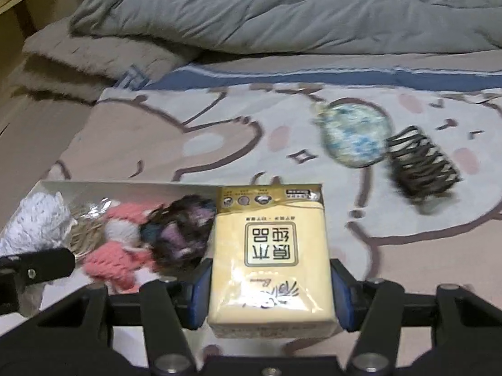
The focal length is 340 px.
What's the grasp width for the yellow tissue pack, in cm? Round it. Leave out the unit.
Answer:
5
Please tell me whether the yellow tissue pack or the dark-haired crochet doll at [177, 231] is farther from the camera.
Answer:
dark-haired crochet doll
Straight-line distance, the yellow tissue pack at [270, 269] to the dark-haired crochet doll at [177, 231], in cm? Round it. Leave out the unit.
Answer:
21
